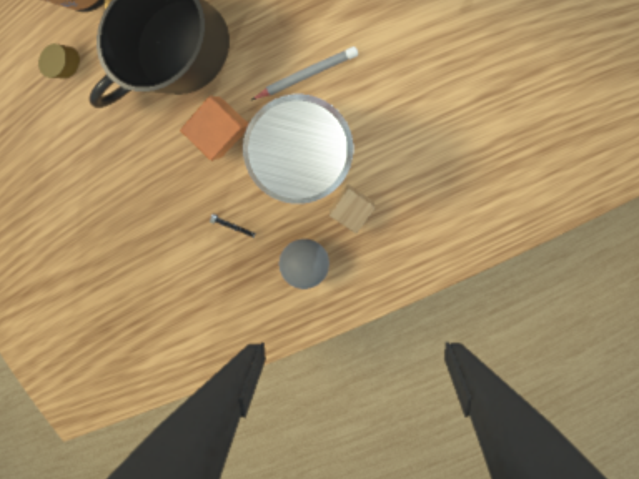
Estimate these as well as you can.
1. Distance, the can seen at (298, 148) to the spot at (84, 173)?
25.2 centimeters
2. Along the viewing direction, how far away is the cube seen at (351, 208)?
37.1 centimeters
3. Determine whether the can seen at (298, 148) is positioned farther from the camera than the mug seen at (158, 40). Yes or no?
No
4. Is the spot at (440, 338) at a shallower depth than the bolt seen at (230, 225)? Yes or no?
No
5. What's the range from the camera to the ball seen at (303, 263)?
37.0 centimeters
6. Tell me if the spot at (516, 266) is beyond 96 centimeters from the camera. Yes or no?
Yes
